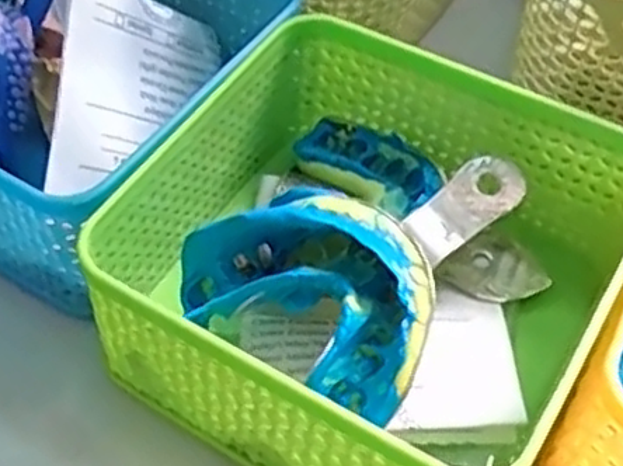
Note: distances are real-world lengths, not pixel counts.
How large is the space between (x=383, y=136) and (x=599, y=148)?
0.072 meters

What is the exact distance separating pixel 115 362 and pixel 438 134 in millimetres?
134

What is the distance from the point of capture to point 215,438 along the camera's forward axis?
0.856ft

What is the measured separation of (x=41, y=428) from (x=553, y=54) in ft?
0.687

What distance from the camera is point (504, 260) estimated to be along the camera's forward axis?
30.2cm

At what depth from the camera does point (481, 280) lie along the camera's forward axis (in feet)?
0.978

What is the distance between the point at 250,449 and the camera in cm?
25.3

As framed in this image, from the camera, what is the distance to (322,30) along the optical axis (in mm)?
301

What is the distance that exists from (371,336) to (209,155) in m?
0.080

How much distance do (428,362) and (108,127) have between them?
5.26 inches

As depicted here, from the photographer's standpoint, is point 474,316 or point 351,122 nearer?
point 474,316

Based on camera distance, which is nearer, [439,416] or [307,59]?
[439,416]

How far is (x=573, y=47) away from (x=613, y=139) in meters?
0.042

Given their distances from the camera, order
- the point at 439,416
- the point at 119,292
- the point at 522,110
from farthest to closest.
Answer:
the point at 522,110 > the point at 439,416 > the point at 119,292

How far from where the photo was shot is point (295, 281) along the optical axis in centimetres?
25.8

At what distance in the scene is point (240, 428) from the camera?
246 mm

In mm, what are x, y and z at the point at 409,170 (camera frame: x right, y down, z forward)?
(33, -21, 315)

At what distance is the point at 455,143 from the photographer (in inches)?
12.22

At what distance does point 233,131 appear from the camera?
0.972ft

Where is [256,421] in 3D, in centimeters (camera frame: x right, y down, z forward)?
(-1.5, 5.1, 23.7)

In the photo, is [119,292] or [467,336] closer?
[119,292]

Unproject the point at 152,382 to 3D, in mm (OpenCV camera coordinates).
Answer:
(-47, 44, 258)

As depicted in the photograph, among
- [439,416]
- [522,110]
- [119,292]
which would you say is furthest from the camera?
[522,110]
